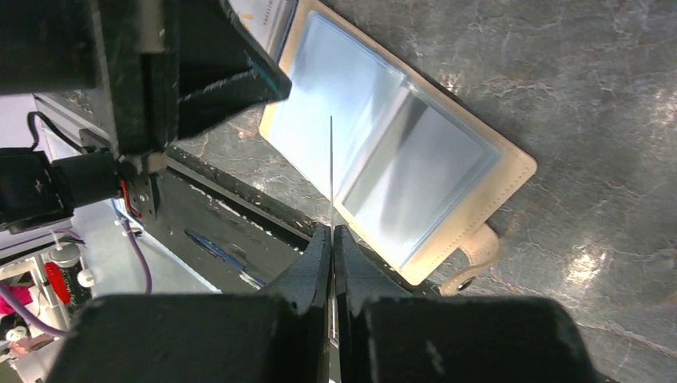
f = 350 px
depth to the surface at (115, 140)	4.8 inches
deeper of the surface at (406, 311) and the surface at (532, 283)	the surface at (532, 283)
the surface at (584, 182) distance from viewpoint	5.8 inches
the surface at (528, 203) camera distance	6.5 inches
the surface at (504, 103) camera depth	6.2 inches
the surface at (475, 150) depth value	6.5 inches
